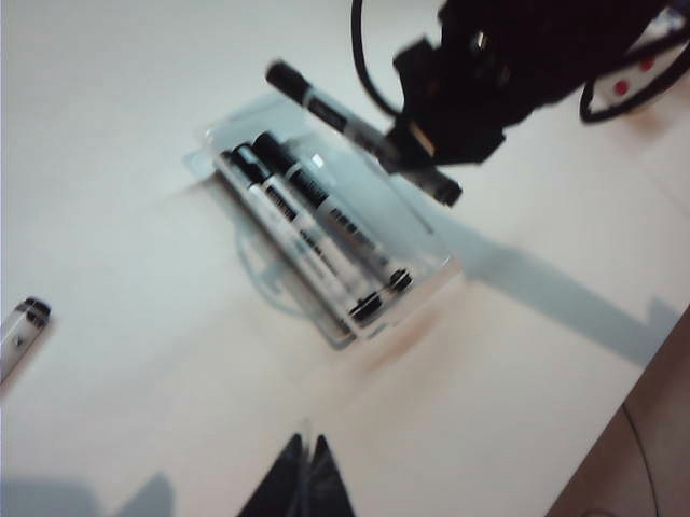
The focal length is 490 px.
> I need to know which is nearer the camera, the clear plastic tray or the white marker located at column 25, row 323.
The white marker.
